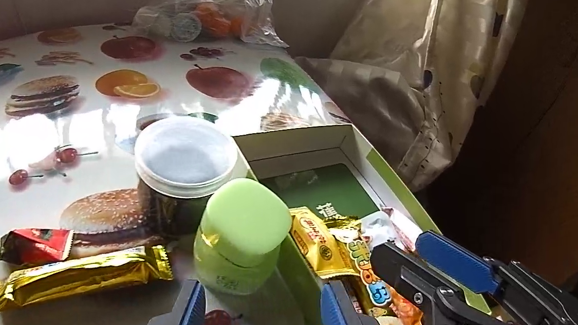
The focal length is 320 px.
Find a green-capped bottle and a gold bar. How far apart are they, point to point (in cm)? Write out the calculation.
Green-capped bottle: pixel (242, 244), depth ~ 16.8 cm
Gold bar: pixel (77, 280), depth ~ 16.8 cm
Offset across the image ~ 10.6 cm
Depth offset = 16.8 - 16.8 = 0.0 cm
Straight-line distance = sqrt(offset across the image**2 + depth offset**2) = sqrt(10.6**2 + 0.0**2) = 10.6 cm
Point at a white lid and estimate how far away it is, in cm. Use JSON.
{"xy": [185, 167], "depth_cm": 19.4}
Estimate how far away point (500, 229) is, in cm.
74.1
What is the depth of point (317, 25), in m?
0.646
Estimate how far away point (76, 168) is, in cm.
24.0
